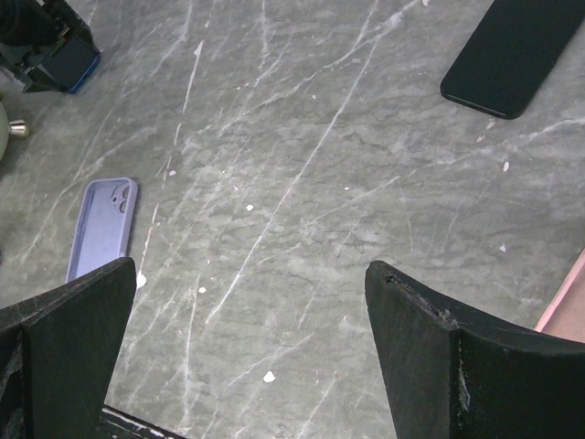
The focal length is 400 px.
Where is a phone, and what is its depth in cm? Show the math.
Pixel: (525, 31)
Edge pixels: (480, 22), (552, 69)
Size in pixels = sqrt((552 - 480)^2 + (69 - 22)^2) = 86 px
Physical size: about 7.5 cm
Depth = focal length * physical size / size in pixels = 400 * 7.5 / 86 = 34.9 cm
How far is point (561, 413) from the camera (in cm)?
5.5
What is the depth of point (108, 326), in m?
0.125
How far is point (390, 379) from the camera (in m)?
0.119
